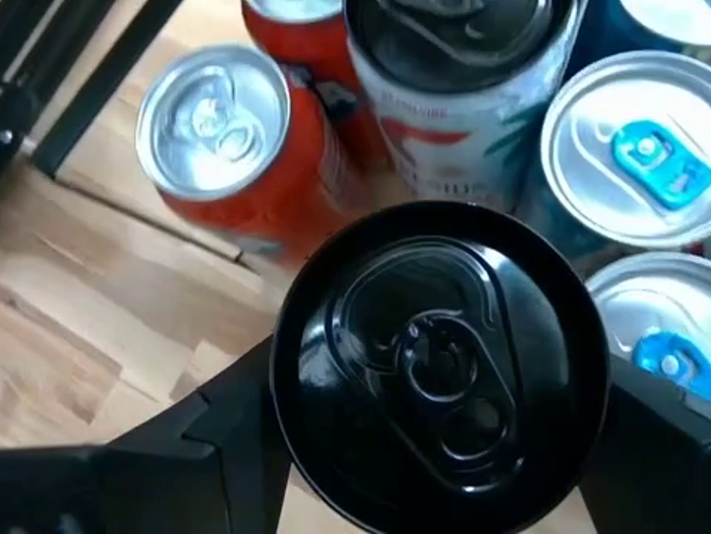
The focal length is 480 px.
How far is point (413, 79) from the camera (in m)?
0.11
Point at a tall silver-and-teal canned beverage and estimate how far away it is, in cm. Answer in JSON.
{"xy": [650, 140], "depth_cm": 12.0}
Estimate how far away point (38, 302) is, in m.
0.34
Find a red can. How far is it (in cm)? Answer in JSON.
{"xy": [295, 26], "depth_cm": 16.0}
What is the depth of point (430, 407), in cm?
8.1
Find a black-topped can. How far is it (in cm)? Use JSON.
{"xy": [441, 354], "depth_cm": 8.3}
